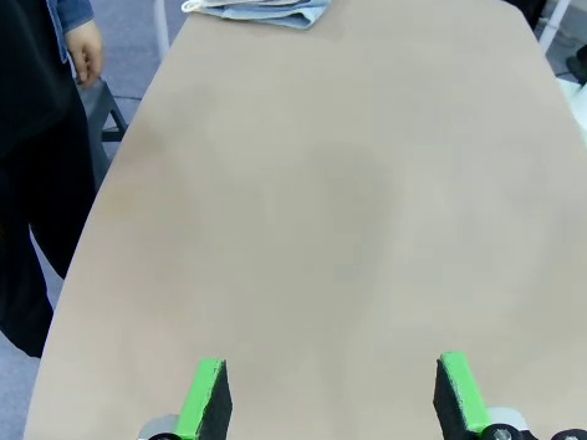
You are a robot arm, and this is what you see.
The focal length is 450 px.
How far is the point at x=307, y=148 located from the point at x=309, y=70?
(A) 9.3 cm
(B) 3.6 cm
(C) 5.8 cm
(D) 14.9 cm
D
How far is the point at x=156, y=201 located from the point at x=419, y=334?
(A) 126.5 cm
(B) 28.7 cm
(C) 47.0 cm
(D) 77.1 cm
B
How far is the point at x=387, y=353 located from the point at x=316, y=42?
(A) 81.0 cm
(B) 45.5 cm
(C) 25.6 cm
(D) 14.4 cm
B
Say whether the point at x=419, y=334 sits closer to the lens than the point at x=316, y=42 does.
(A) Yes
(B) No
A
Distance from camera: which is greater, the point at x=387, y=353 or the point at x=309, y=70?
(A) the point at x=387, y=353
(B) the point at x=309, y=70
B
